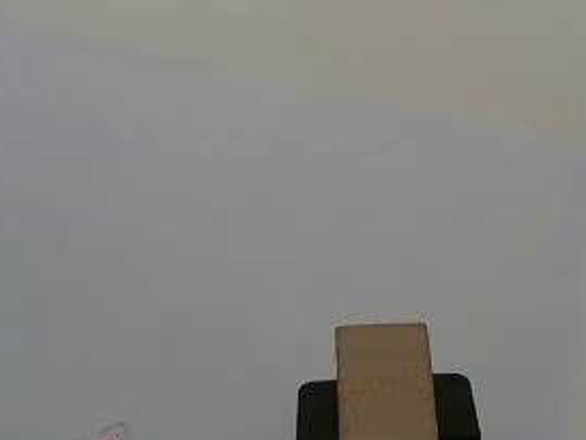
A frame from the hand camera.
Okay, the surface at 198,393 versus the surface at 316,121: which one's closer to the camera? Tell me briefly.
=> the surface at 198,393
depth from camera for the surface at 290,35
Tell me briefly.
=> It's 235 mm away.
the depth at the surface at 537,59? Tell me briefly.
=> The camera is 231 mm from the surface at 537,59.
what depth is the surface at 123,185 at
Tell me briefly.
=> The camera is 213 mm from the surface at 123,185.
How far off is the surface at 434,136 from whoever took this picture? Tell me briefly.
=> Its depth is about 218 mm.
